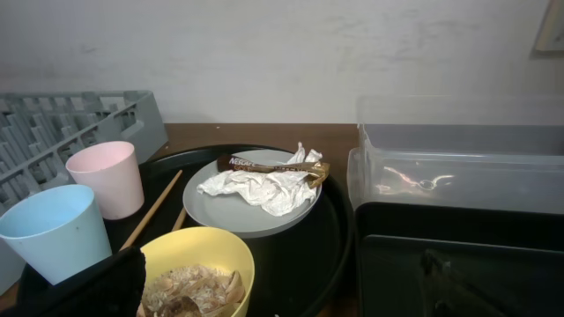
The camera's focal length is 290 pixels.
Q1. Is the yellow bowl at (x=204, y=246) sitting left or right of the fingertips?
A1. Left.

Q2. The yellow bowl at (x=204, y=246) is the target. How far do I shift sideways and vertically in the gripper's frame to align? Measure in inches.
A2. Left: 3.0 inches, then down: 5.0 inches.

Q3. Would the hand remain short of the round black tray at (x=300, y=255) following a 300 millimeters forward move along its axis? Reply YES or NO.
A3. NO.

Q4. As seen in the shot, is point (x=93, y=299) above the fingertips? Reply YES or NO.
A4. NO.

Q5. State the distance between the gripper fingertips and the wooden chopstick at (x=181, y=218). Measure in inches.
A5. 11.8 inches.

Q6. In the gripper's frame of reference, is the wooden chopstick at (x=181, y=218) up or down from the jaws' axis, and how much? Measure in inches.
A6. Down: 5.9 inches.

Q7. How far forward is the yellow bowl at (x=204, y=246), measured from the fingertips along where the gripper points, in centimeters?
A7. 15.1 centimeters.

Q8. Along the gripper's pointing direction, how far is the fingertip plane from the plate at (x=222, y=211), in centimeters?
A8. 24.0 centimeters.

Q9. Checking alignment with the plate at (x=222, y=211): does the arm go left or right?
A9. Left.

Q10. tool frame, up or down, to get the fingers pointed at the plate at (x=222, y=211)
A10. Down.

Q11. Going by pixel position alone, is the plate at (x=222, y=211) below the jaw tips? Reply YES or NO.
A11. NO.

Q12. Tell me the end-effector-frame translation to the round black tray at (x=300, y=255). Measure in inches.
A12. Right: 0.9 inches, then down: 6.0 inches, then forward: 6.5 inches.

